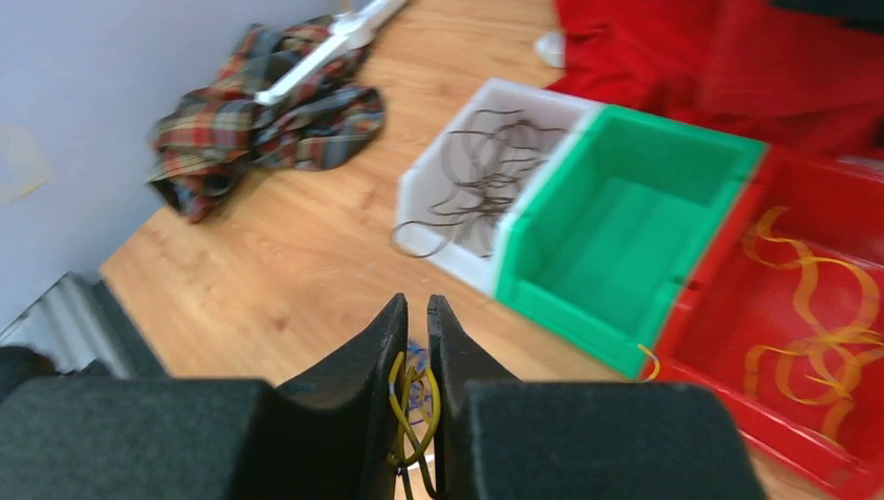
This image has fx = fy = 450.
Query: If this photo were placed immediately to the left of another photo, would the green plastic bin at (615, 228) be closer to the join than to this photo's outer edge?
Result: Yes
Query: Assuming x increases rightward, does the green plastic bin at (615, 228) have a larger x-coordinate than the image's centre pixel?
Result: Yes
